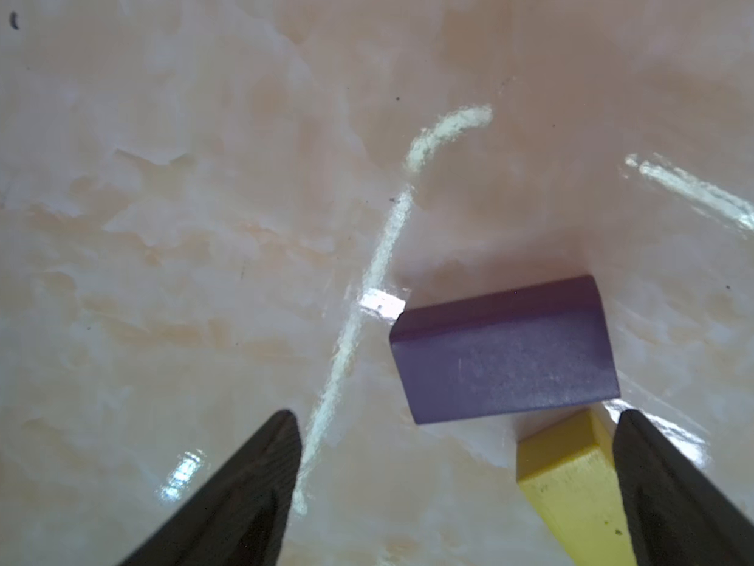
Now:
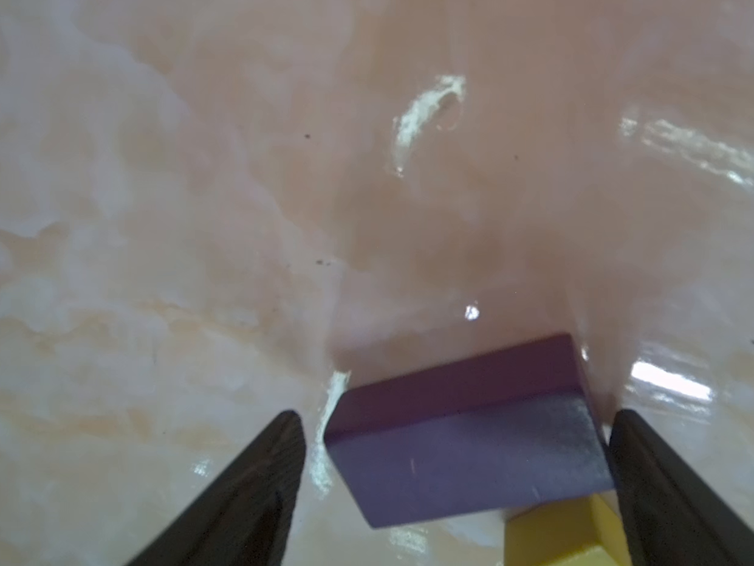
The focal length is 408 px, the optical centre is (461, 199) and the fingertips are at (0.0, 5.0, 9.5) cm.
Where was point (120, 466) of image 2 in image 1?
[193, 374]
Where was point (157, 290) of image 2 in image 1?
[256, 216]
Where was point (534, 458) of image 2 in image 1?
[557, 369]
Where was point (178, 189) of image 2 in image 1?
[291, 133]
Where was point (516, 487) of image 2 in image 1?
[539, 393]
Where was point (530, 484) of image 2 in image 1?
[551, 391]
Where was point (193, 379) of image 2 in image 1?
[271, 295]
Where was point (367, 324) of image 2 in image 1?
[422, 255]
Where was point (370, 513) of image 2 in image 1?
[415, 409]
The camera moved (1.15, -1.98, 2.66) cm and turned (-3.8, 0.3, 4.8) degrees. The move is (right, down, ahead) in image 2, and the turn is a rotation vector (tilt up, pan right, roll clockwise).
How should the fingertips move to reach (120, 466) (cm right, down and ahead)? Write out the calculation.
Same point in image 1: (193, 374)
Lens distortion: small
Without the rotation = (193, 374) rotated by (3.8, -0.3, -4.8) degrees = (211, 364)
Parallax in y = 364 - 466 = -102 px
Pixels from centre = 364 - 199 = 165 px
Depth = (focal length · move down - pixels from centre · move ahead) / parallax = (408 · (-1.98) - 165 · 2.66) / (-102) = (-807.84 - 438.9) / (-102) = -1246.74 / (-102) = 12.2 cm
Right of the camera ≈ -10.2 cm
Down from the camera ≈ 7.5 cm
From the fingertips = (right, down, depth) - fingertips = (-10.2, 7.5, 12.2) - (0.0, 5.0, 9.5) = (-10.2, 2.5, 2.7) cm
Between the fingers? no
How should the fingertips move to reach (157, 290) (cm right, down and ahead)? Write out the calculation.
Same point in image 1: (256, 216)
Lens distortion: small
Without the rotation = (256, 216) rotated by (3.8, -0.3, -4.8) degrees = (255, 206)
Parallax in x = 255 - 157 = 98 px
Pixels from centre = 255 - 461 = -206 px
Depth = (focal length · move right - pixels from centre · move ahead) / parallax = (408 · 1.15 - (-206) · 2.66) / 98 = (469.2 - (-547.96)) / 98 = 1017.16 / 98 = 10.4 cm
Right of the camera = (x - centre x) · depth / focal length = (157 - 461) · 10.4 / 408 = -7.7 cm
Down from the camera = (y - centre y) · depth / focal length = (290 - 199) · 10.4 / 408 = 2.3 cm
From the fingertips = (right, down, depth) - fingertips = (-7.7, 2.3, 10.4) - (0.0, 5.0, 9.5) = (-7.7, -2.7, 0.9) cm
Between the fingers? no
